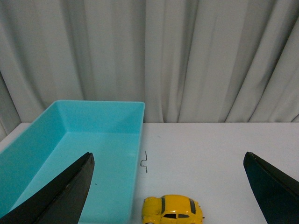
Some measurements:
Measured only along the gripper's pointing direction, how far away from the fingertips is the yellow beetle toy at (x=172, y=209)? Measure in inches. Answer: 4.3
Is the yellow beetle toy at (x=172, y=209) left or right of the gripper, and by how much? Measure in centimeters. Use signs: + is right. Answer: 2.9
